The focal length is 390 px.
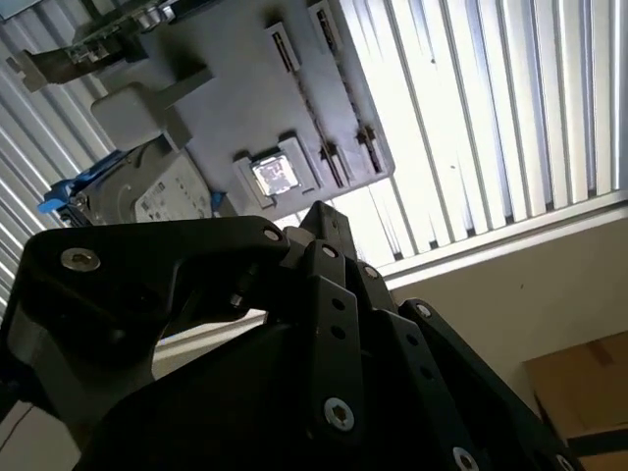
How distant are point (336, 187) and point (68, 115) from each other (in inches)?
9.91

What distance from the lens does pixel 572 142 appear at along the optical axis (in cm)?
35.3

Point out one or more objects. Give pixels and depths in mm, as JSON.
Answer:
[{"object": "point", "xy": [319, 211], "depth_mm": 148}]

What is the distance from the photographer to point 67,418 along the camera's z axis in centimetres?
7.0

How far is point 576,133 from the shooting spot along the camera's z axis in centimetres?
34.9

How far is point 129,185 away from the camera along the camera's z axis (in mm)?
263

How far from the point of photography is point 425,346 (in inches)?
3.60

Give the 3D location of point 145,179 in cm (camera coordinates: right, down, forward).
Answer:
(-12.2, -4.1, 28.2)

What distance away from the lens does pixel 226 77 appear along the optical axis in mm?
321

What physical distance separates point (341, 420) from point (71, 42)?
0.375 meters

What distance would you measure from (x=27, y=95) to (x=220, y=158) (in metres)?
0.175

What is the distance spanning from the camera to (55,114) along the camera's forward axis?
0.346 m

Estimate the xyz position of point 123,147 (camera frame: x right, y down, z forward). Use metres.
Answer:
(-0.106, -0.048, 0.214)

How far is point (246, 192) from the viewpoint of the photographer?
37.4cm

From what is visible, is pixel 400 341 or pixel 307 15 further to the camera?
pixel 307 15

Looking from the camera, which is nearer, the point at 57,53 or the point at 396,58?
the point at 57,53

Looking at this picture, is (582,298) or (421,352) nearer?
(421,352)

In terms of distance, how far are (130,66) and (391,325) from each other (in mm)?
317
